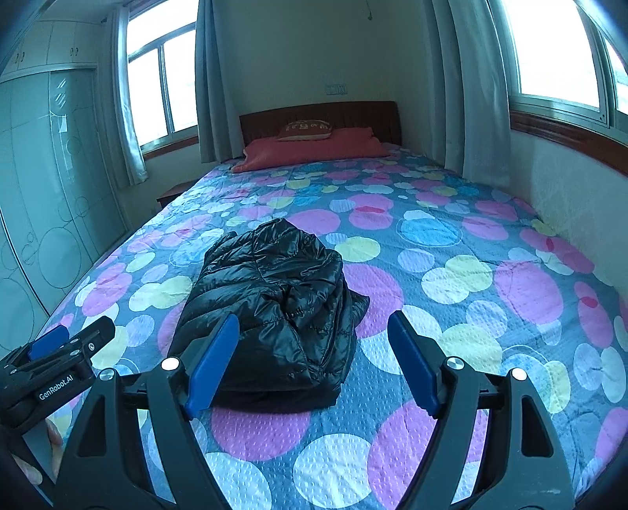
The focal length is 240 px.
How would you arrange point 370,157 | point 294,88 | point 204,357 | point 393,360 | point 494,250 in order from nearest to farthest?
1. point 204,357
2. point 393,360
3. point 494,250
4. point 370,157
5. point 294,88

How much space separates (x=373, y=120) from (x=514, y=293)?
171.1cm

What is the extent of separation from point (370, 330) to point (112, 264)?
760 millimetres

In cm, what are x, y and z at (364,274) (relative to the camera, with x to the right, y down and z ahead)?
(9.1, 3.7, 43.9)

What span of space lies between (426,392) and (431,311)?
30.7cm

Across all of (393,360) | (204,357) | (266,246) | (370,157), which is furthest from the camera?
(370,157)

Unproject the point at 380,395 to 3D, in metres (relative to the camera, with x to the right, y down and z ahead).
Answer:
(0.077, 0.163, 0.238)

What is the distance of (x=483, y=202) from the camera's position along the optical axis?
643 mm

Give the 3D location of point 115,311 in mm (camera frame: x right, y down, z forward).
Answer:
(-429, 123, 378)

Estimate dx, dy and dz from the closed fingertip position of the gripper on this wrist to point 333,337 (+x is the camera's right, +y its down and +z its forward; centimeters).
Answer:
(2.0, 5.6, 12.9)

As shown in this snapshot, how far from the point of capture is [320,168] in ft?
3.838

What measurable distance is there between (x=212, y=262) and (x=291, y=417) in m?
0.267

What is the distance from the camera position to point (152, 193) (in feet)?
6.280

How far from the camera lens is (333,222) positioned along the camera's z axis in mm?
625

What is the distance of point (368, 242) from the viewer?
0.527m

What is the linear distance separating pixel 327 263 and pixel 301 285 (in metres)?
0.064

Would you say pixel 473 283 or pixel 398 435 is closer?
pixel 398 435

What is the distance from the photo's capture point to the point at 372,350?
0.976ft

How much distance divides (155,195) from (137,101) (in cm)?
103.0

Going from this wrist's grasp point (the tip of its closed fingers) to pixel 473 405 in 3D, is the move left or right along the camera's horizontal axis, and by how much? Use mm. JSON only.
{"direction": "right", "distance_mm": 46}

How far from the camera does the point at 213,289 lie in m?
0.296

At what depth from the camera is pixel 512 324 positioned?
27.1 cm

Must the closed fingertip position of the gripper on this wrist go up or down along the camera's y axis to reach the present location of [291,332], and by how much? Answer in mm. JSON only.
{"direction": "down", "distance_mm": 36}

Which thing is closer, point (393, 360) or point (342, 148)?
point (393, 360)

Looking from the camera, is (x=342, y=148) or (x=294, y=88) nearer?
(x=342, y=148)

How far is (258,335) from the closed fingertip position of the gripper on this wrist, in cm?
9.8

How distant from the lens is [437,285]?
381 millimetres
